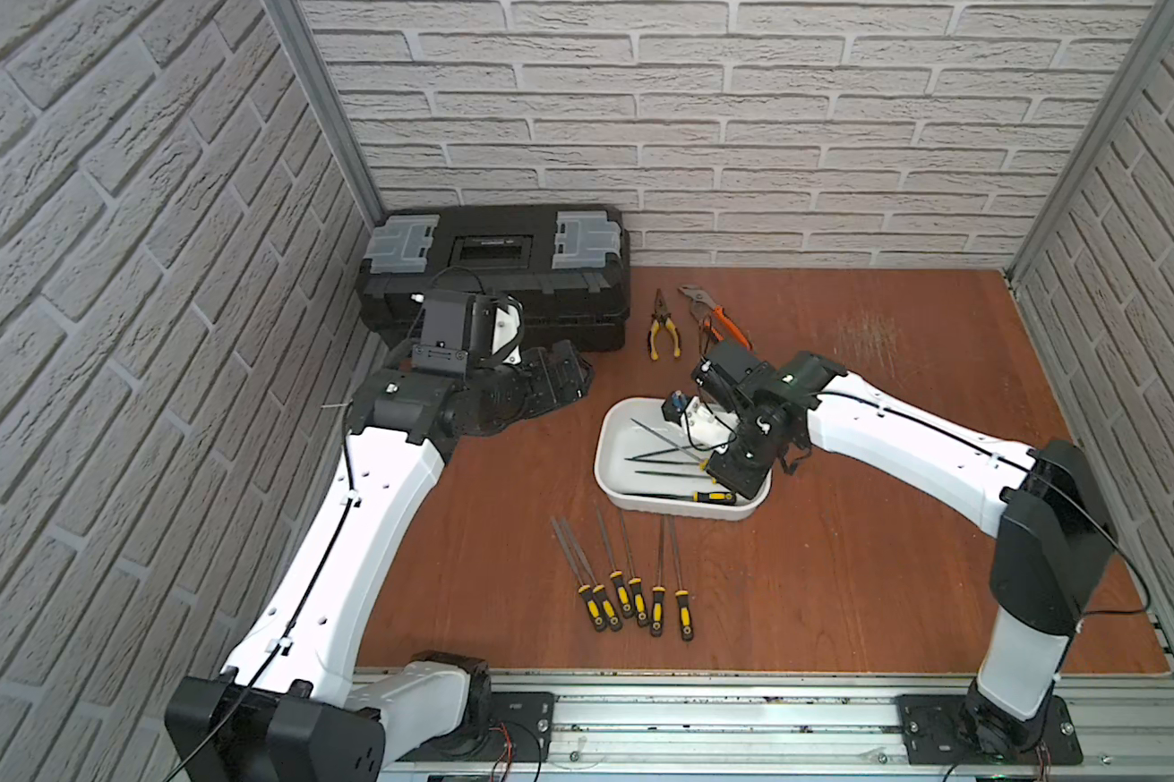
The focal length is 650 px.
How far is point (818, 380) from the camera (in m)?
0.61
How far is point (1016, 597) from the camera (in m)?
0.50
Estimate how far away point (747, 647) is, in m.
0.82
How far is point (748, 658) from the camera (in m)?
0.81
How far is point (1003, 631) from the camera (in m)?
0.58
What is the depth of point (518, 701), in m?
0.77
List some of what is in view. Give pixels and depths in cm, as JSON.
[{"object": "flat file", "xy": [588, 595], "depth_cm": 84.8}, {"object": "aluminium mounting rail", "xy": [610, 730], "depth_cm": 76.8}]
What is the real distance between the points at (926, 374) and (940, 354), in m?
0.06
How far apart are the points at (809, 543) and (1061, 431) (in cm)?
46.2
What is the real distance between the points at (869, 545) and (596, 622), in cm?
38.5
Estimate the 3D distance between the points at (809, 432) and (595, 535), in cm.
43.3
